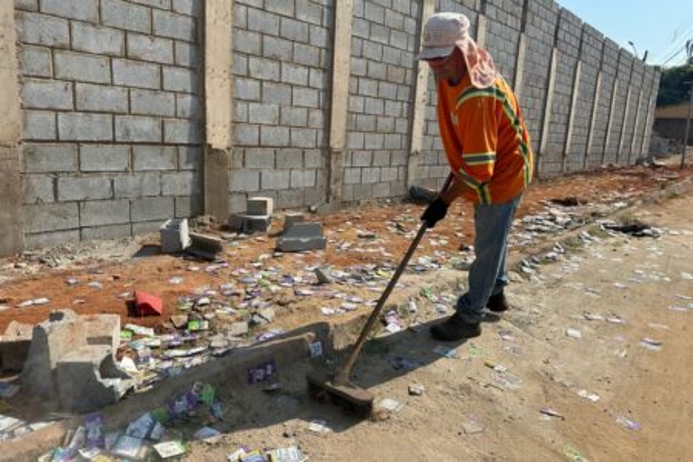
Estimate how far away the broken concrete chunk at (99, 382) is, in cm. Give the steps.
Edges: (55, 382), (133, 382)
Actual span ≈ 33.5 cm
Apparent span = 133 - 55 = 78 px
Focal length ≈ 520 px
Distance = focal length · actual span / apparent span = 520 · 33.5 / 78 = 223.3 cm
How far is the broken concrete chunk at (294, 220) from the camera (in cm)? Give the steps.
Edges: (282, 228), (304, 216)
Actual span ≈ 27.9 cm
Apparent span = √((304 - 282)² + (228 - 216)²) = 25 px
Distance = focal length · actual span / apparent span = 520 · 27.9 / 25 = 580.3 cm
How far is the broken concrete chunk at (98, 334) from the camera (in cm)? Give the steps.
Edges: (85, 332), (120, 332)
Actual span ≈ 18.4 cm
Apparent span = 120 - 85 = 35 px
Distance = focal length · actual span / apparent span = 520 · 18.4 / 35 = 273.4 cm
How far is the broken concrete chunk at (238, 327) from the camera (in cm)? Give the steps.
Edges: (228, 329), (248, 329)
Actual span ≈ 12.3 cm
Apparent span = 248 - 228 = 20 px
Distance = focal length · actual span / apparent span = 520 · 12.3 / 20 = 319.8 cm
